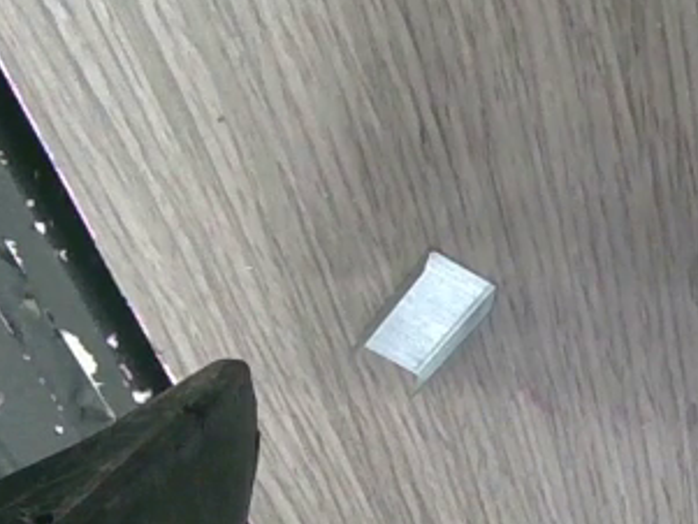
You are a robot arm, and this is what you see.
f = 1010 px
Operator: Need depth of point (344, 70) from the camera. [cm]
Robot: Point (344, 70) lies at roughly 14.1 cm from the camera.
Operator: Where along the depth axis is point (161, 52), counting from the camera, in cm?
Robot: Point (161, 52) lies at roughly 14.7 cm from the camera.
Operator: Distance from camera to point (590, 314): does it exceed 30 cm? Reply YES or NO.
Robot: NO
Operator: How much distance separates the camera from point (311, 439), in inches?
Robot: Point (311, 439) lies at roughly 7.7 in from the camera.
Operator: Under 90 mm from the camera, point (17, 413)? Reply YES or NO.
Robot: NO
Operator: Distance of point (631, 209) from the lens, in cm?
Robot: The camera sees point (631, 209) at a depth of 14.1 cm.
